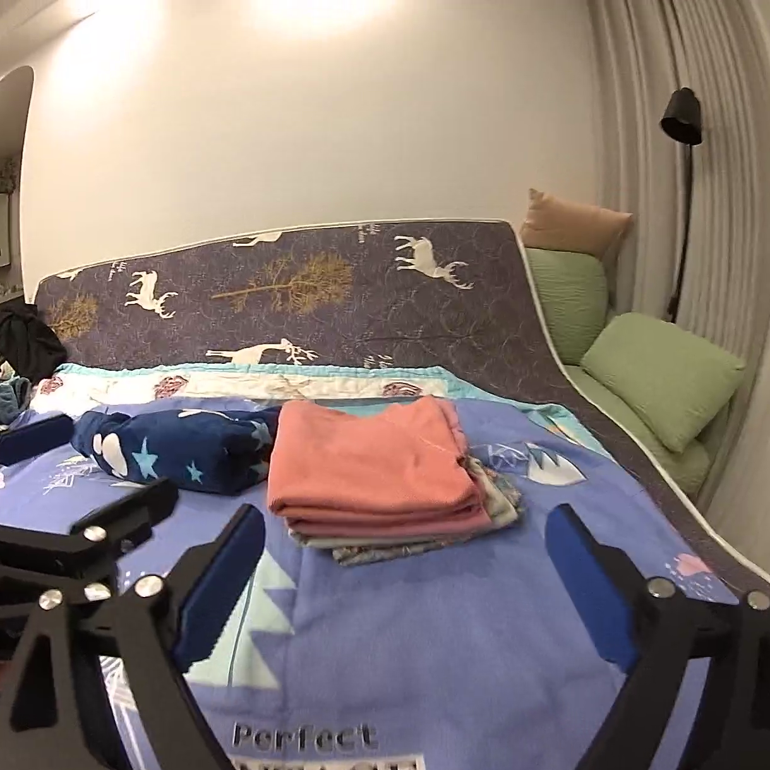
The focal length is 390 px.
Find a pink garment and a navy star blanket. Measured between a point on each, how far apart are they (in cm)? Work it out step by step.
Pink garment: pixel (387, 474), depth ≈ 36.1 cm
Navy star blanket: pixel (211, 451), depth ≈ 40.0 cm
Offset in the image plane ≈ 20.2 cm
Depth offset = 40.0 - 36.1 = 3.9 cm
Distance = √(offset in the image plane² + depth offset²) = √(20.2² + 3.9²) = 20.6 cm
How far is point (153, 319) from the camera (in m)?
1.065
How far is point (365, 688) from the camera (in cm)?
21.7
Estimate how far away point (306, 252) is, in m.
1.163
